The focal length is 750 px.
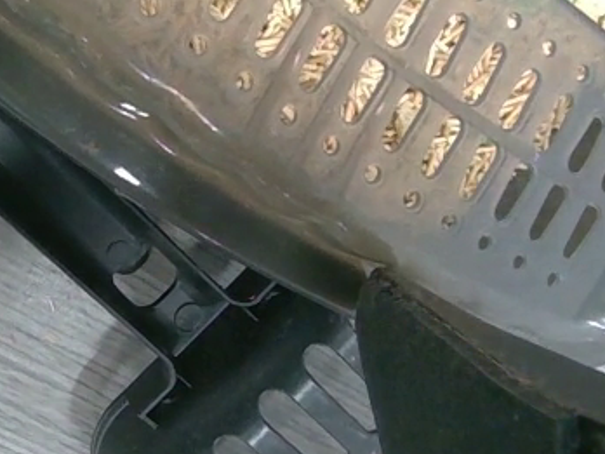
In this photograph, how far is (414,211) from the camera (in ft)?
0.48

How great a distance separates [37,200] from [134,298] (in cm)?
4.2

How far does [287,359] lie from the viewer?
0.632ft

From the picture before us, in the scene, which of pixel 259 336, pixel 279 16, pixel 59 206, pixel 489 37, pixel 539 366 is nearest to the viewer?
pixel 539 366

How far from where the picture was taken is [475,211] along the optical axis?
151mm

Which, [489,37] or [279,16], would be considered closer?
[279,16]

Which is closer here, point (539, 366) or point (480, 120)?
point (539, 366)

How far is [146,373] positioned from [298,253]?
73mm

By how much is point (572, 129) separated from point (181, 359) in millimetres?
106

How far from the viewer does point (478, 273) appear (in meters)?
0.16

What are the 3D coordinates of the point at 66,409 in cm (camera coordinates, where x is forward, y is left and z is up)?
(20.7, 6.6, -5.2)

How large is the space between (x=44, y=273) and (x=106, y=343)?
28 millimetres

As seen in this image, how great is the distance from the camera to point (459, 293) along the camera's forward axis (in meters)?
0.16

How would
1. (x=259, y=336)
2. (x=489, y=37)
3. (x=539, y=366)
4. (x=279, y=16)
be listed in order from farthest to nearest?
(x=259, y=336) → (x=489, y=37) → (x=279, y=16) → (x=539, y=366)

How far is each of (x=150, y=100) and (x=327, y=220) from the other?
1.58 inches

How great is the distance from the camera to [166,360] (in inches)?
7.43

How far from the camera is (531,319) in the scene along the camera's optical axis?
165 millimetres

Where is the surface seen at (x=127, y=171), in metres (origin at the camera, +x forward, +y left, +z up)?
(0.126, 0.030, 0.009)

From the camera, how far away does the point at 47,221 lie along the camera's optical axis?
0.550 ft

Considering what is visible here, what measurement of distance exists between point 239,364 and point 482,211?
7.5 cm

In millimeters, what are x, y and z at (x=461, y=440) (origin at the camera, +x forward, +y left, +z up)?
(108, -20, -28)

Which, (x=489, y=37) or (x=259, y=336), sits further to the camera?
(x=259, y=336)

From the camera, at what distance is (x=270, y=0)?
122 mm
